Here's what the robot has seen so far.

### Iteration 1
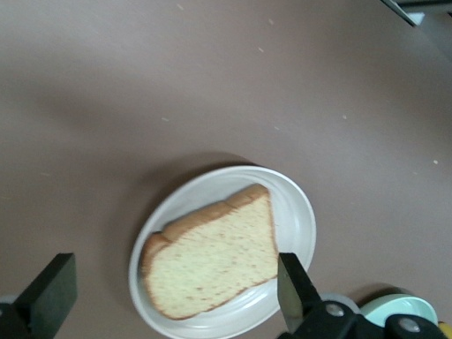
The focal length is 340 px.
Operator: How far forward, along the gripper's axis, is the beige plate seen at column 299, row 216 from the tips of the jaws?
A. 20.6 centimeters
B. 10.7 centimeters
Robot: A. 20.6 centimeters

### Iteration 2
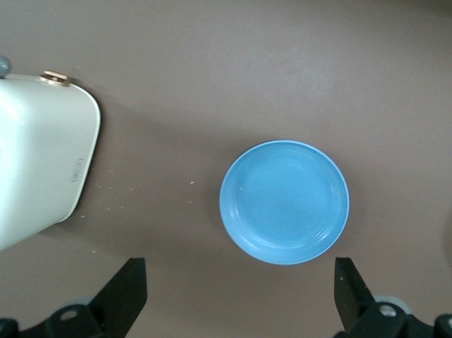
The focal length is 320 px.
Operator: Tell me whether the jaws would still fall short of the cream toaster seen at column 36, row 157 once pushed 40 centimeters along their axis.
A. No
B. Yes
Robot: A. No
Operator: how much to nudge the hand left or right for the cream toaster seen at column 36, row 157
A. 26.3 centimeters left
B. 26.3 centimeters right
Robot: A. 26.3 centimeters left

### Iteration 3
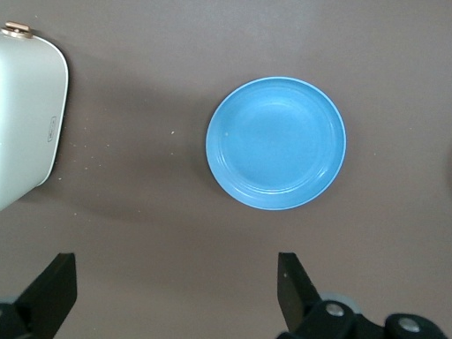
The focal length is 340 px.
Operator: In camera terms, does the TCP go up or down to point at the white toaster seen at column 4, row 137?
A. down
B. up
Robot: B. up
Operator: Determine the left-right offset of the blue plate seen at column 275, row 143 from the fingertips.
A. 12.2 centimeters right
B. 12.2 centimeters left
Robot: A. 12.2 centimeters right
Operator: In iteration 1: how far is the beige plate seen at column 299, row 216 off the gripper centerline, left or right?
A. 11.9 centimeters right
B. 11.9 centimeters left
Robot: A. 11.9 centimeters right
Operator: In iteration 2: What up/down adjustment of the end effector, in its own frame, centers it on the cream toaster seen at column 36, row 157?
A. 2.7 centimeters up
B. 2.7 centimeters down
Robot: A. 2.7 centimeters up
